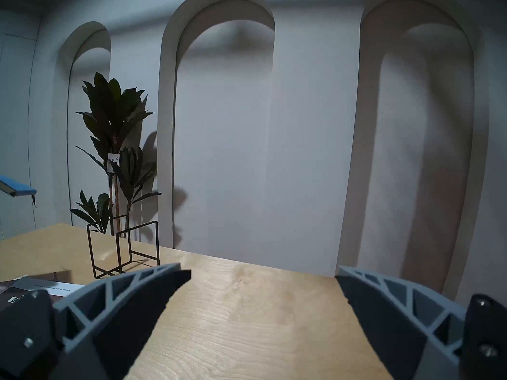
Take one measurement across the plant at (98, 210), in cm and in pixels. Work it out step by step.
True size ≈ 23.5 cm
Edge pixels: (80, 200), (110, 216)
Size in the image = sqrt((110 - 80)^2 + (216 - 200)^2) = 34 px
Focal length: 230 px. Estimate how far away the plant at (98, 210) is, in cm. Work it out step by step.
Depth = focal length * true size / size in the image = 230 * 23.5 / 34 = 159.0 cm
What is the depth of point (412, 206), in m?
1.434
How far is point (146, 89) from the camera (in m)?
1.562
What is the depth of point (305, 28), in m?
1.246
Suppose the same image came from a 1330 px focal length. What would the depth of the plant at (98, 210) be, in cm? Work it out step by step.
Depth = focal length * true size / size in the image = 1330 * 23.5 / 34 = 919.3 cm
